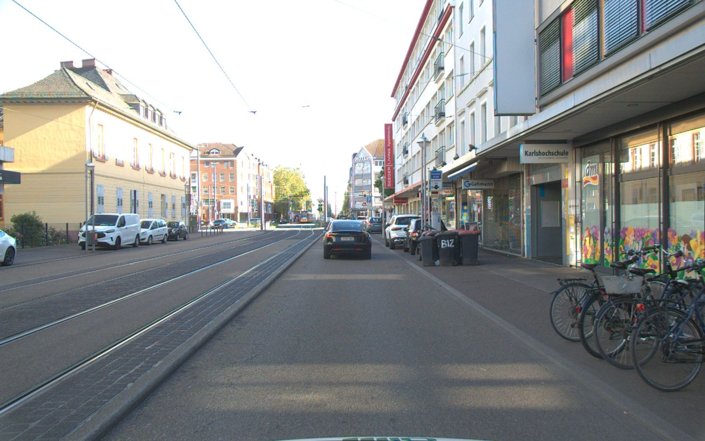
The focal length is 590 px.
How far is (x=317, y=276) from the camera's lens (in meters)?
15.4

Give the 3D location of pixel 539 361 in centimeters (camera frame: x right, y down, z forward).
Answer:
(197, 150, 645)

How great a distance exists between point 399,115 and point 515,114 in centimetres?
4824

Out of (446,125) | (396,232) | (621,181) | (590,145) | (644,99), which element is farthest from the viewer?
(446,125)

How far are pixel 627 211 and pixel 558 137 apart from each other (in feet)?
11.0

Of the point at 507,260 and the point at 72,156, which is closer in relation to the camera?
the point at 507,260

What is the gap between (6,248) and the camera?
22.0m

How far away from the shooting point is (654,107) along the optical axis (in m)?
11.9

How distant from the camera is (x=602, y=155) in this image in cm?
1491

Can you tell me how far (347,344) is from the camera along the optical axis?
724 cm

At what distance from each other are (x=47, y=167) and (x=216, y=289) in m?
31.2

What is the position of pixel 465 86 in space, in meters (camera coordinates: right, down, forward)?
(5.60, -6.52, 31.07)

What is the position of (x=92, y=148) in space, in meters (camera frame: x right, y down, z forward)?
(-17.64, -4.34, 39.40)

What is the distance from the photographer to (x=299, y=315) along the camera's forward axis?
30.9 ft

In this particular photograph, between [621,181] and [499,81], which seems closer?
[621,181]

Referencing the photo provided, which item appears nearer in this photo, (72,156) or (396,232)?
(396,232)

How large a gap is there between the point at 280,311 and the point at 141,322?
2.26 metres

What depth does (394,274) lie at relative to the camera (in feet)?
53.8

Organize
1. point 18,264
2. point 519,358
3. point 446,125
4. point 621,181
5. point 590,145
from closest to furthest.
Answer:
1. point 519,358
2. point 621,181
3. point 590,145
4. point 18,264
5. point 446,125

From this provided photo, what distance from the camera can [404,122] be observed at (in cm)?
5822

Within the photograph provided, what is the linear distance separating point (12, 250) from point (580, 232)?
790 inches

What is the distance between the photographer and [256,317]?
9.07m

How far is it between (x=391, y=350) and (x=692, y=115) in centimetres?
798
